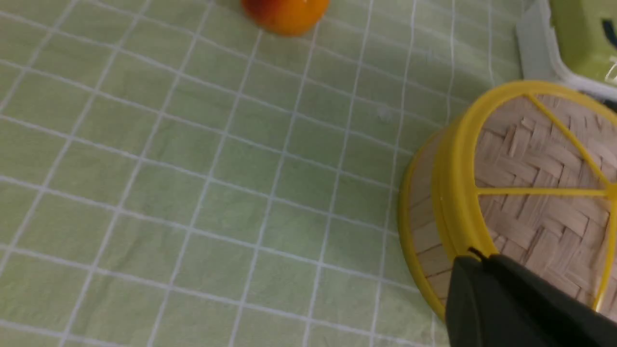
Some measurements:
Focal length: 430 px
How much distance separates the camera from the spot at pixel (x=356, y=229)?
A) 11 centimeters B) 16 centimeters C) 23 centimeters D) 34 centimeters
D) 34 centimeters
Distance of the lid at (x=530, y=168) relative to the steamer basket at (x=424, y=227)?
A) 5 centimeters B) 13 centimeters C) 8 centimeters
C) 8 centimeters
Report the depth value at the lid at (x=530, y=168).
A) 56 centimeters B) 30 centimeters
B) 30 centimeters
